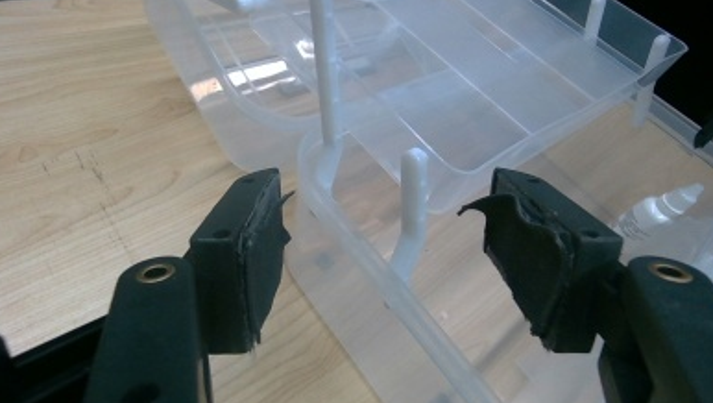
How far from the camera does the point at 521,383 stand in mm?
267

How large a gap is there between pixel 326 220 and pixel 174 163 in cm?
16.9

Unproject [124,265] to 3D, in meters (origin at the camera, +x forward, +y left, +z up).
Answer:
(0.247, 0.144, -0.040)

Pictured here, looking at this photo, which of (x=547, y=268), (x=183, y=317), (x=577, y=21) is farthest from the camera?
(x=577, y=21)

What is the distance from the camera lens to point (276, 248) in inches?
3.84

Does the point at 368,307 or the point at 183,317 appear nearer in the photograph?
the point at 183,317

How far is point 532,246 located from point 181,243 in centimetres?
23.5

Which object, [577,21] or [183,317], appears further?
[577,21]

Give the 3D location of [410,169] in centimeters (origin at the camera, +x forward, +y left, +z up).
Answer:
(15.4, -2.1, 1.2)

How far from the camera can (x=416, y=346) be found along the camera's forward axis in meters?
0.181

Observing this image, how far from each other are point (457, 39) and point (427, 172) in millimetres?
162

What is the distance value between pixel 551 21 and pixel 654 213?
0.596 feet

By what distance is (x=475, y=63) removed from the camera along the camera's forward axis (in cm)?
26.4

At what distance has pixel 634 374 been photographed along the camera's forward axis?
6.9cm

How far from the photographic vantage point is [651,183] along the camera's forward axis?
44.9 cm

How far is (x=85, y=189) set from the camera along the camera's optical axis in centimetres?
27.0

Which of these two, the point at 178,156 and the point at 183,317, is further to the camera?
the point at 178,156

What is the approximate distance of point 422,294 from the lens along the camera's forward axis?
0.946ft

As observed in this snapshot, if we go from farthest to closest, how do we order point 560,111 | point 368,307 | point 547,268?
1. point 560,111
2. point 368,307
3. point 547,268

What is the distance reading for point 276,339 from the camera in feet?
0.801

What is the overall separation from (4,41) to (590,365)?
1.723ft

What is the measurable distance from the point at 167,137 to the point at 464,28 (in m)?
0.239

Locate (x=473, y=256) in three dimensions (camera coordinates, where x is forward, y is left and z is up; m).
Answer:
(0.322, -0.094, -0.044)
